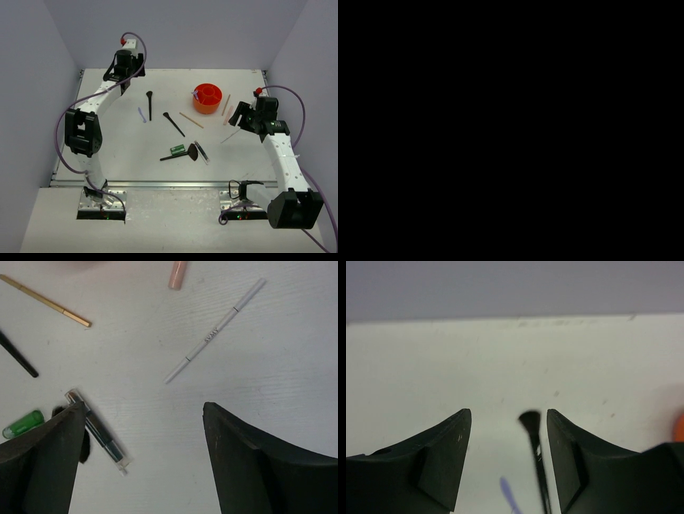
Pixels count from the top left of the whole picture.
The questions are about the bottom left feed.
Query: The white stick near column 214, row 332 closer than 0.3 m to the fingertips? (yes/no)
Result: yes
